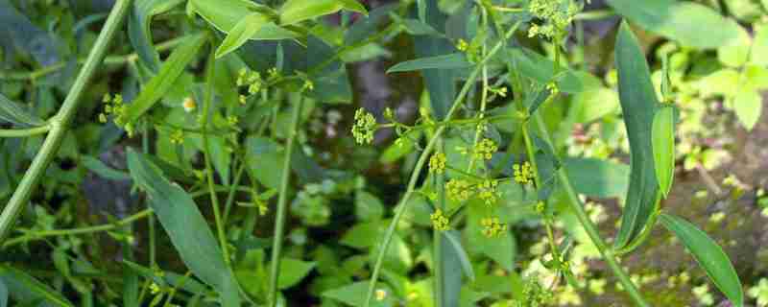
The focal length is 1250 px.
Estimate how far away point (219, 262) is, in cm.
38.8
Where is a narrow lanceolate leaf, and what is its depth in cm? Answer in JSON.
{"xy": [636, 133], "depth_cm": 37.5}
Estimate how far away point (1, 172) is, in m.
0.453
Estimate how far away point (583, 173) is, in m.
0.477
